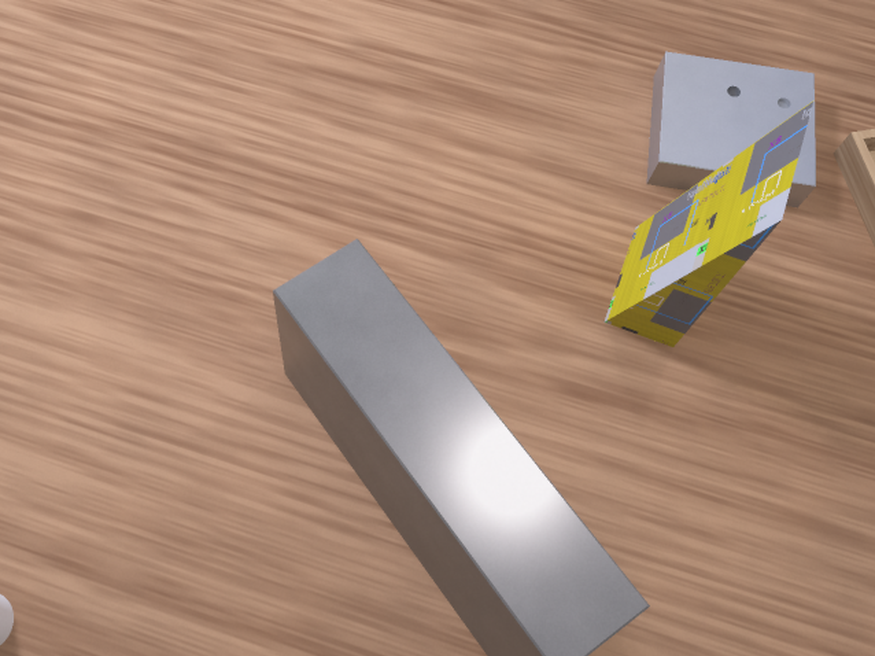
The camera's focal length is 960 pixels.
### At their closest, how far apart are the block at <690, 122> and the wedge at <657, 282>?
about 1 inch

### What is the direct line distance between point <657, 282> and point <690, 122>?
about 4 inches

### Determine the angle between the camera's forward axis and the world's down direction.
about 24 degrees

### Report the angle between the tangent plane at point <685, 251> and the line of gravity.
about 16 degrees

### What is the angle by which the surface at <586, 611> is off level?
about 0 degrees

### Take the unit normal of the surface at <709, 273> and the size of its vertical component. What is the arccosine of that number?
about 90 degrees

